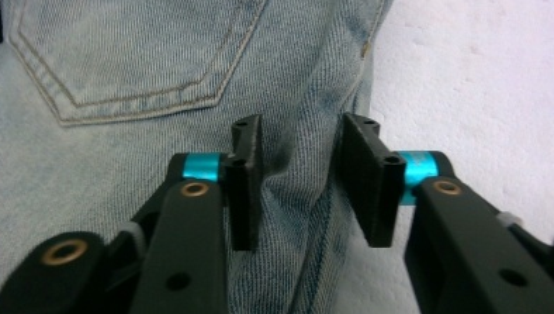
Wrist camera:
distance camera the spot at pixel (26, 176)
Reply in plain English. The spot at pixel (26, 176) has a depth from the camera of 101 mm.
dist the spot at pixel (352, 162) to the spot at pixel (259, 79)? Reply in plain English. Between the spot at pixel (352, 162) and the spot at pixel (259, 79), the distance is 40 mm.
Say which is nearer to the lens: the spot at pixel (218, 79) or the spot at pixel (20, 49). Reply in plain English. When the spot at pixel (218, 79) and the spot at pixel (20, 49) are compared by distance to the camera, the closer is the spot at pixel (218, 79).
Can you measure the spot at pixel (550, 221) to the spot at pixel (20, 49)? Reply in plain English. The 3D distance between the spot at pixel (550, 221) and the spot at pixel (20, 49) comes to 203 mm.
